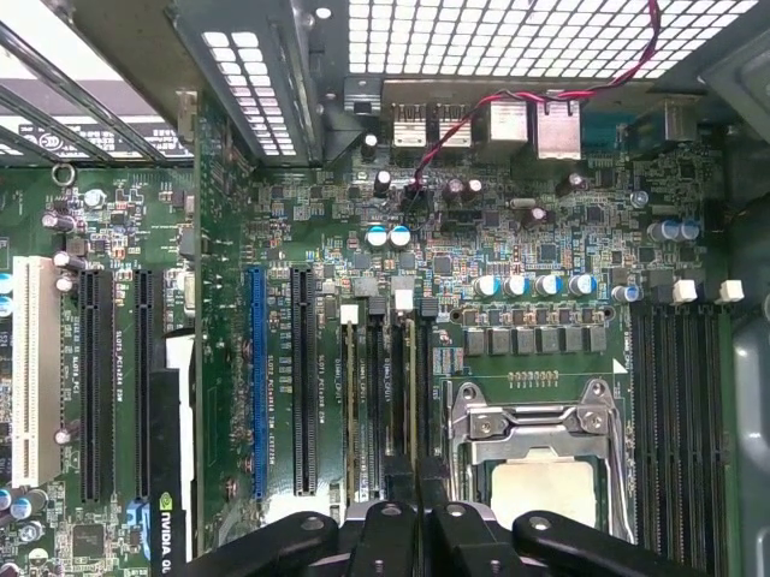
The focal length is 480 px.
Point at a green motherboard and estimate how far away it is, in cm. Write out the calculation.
Pixel: (542, 241)
Edge pixels: (48, 338), (729, 338)
Apparent size = 729 - 48 = 681 px
Actual size ≈ 28.3 cm
Depth = focal length · actual size / apparent size = 480 · 28.3 / 681 = 19.9 cm
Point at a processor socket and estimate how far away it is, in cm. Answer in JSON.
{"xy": [542, 470], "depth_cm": 19.4}
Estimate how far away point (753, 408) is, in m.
0.203
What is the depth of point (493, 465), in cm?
19.4
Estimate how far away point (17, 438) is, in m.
0.174
